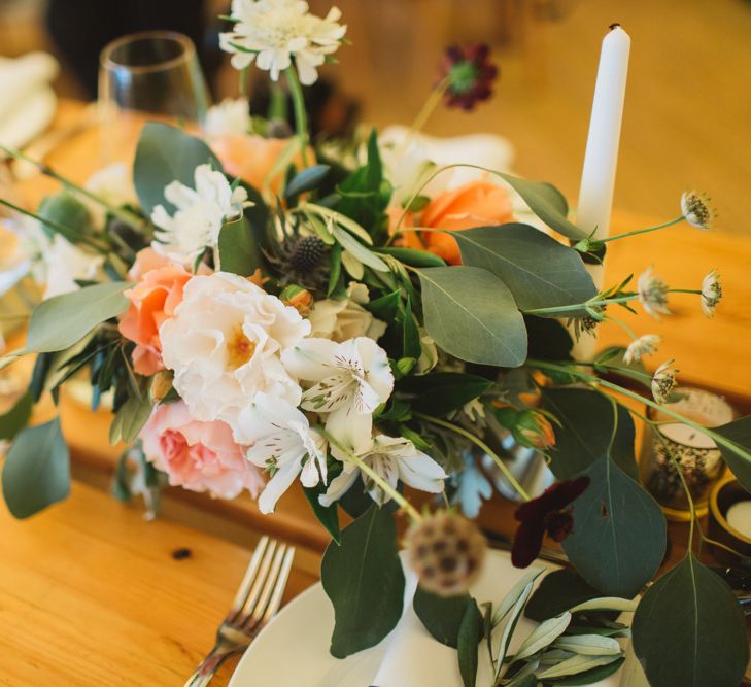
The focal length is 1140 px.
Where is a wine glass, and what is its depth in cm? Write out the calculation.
Location: (148, 89)
Edges: (101, 148), (188, 37)
Span in pixels = sqrt((188 - 101)^2 + (148 - 37)^2) = 141 px
Actual span: about 10.4 cm
Distance = focal length * actual span / span in pixels = 1140 * 10.4 / 141 = 84.1 cm
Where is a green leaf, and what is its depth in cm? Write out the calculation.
Location: (364, 582)
Edges: (353, 652), (374, 504)
Span in pixels = sqrt((374 - 353)^2 + (652 - 504)^2) = 149 px
Actual span: about 7.1 cm
Distance = focal length * actual span / span in pixels = 1140 * 7.1 / 149 = 54.3 cm
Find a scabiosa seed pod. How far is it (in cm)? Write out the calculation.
Location: (445, 552)
Edges: (432, 514), (459, 593)
Span in pixels = sqrt((459 - 432)^2 + (593 - 514)^2) = 83 px
Actual span: about 3.0 cm
Distance = focal length * actual span / span in pixels = 1140 * 3.0 / 83 = 41.2 cm
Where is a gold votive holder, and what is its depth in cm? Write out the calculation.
Location: (683, 452)
Edges: (669, 519), (697, 388)
Span in pixels = sqrt((697 - 669)^2 + (519 - 388)^2) = 134 px
Actual span: about 7.1 cm
Distance = focal length * actual span / span in pixels = 1140 * 7.1 / 134 = 60.4 cm
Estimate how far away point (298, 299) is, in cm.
53.4
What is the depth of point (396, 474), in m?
0.52
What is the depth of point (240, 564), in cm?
62.2
